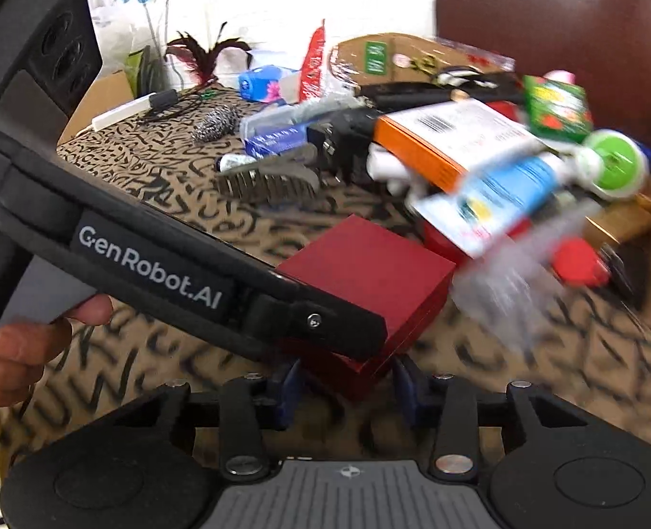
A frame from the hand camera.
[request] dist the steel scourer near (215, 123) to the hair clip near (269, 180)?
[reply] approximately 9.2 in
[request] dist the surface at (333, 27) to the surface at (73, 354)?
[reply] approximately 15.3 in
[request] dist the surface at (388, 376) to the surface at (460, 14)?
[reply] approximately 18.5 in
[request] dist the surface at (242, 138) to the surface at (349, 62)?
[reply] approximately 6.0 in
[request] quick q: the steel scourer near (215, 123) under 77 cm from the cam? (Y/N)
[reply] Y
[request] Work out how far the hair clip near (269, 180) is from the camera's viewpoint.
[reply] approximately 11.5 in
